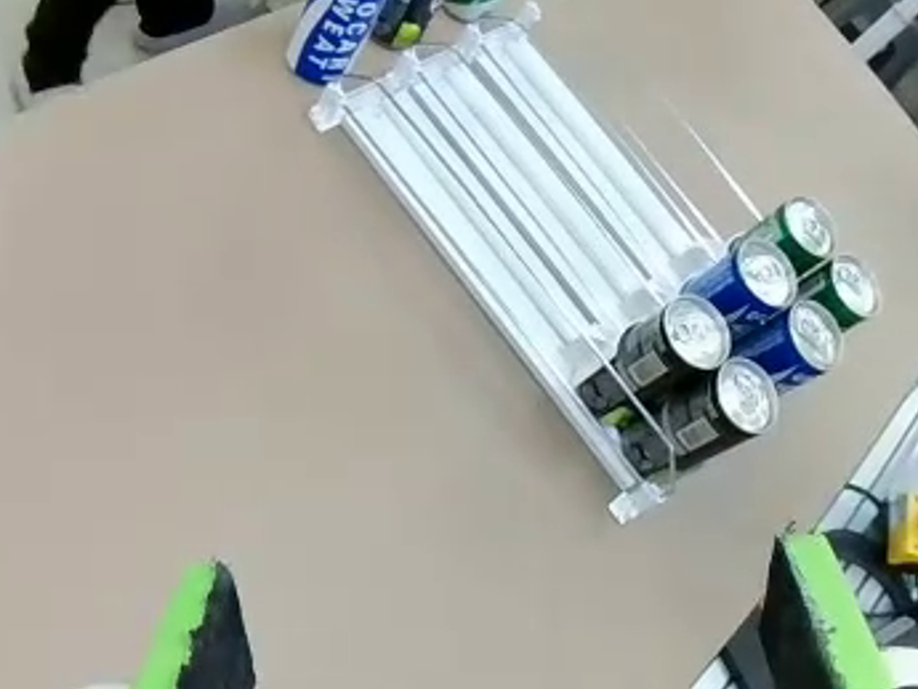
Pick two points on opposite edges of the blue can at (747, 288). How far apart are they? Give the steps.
True span ≈ 5.2 cm
Edges: (724, 259), (773, 319)
Span in the image = √((773 − 724)² + (319 − 259)²) = 77 px
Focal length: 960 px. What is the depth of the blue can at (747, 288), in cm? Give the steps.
Distance = focal length × true span ÷ span in the image = 960 × 5.2 ÷ 77 = 64.8 cm
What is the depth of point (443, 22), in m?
0.803
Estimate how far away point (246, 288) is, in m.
0.625
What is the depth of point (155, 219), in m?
0.619
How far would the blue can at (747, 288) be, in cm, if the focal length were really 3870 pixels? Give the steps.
Distance = focal length × true span ÷ span in the image = 3870 × 5.2 ÷ 77 = 261.4 cm
